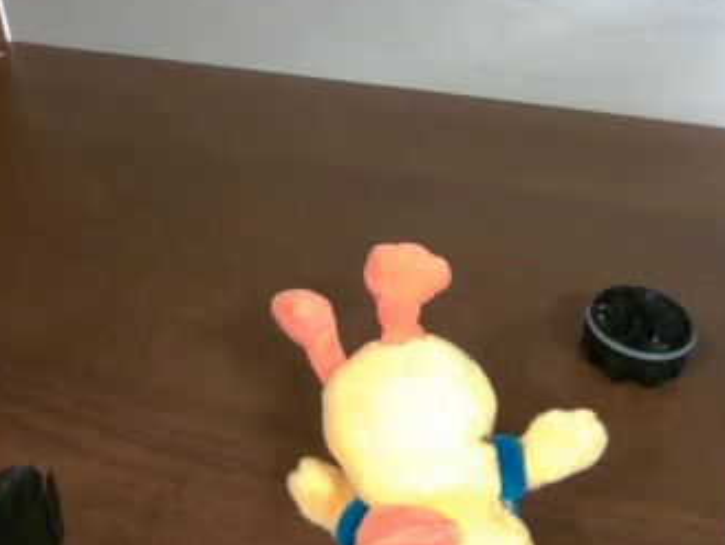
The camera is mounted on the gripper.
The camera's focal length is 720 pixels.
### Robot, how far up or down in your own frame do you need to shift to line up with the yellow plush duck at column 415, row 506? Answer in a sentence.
The vertical component of the yellow plush duck's offset from the gripper axis, in the wrist image, is 10.2 cm down.

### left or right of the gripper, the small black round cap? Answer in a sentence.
Relative to the end effector, the small black round cap falls on the right.

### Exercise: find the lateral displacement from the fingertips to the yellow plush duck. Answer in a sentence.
Lining my fingers up with the yellow plush duck takes a sideways move of 0.5 cm right.

